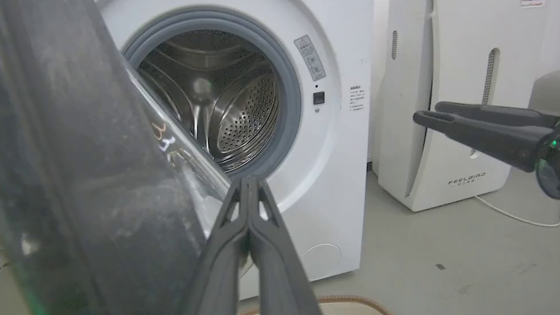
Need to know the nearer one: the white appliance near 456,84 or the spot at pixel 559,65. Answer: The white appliance near 456,84 is the nearer one.
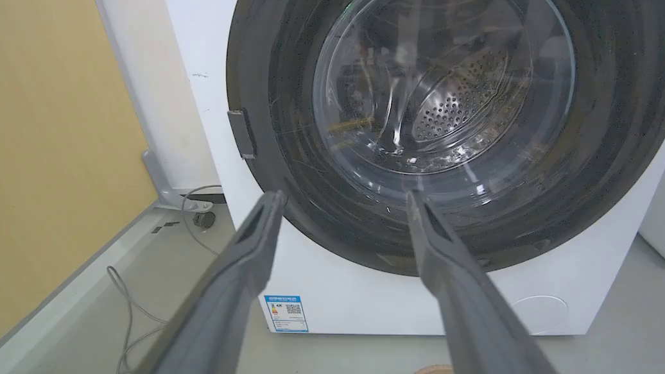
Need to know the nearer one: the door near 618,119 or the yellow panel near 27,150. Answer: The door is the nearer one.
